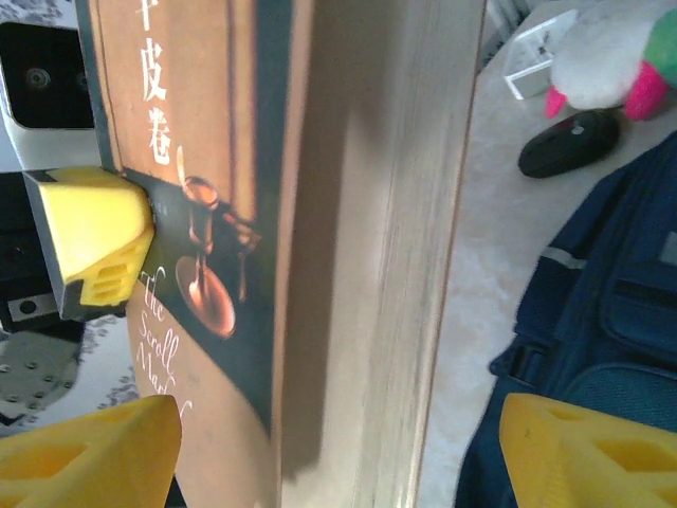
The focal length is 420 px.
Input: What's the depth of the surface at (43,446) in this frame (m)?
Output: approximately 0.069 m
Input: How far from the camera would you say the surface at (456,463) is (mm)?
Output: approximately 351 mm
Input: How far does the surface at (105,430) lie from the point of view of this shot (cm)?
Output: approximately 7.3 cm
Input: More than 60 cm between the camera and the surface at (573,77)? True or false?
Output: false
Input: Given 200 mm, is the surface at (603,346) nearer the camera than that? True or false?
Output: false
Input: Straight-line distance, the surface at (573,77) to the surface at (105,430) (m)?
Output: approximately 0.494 m
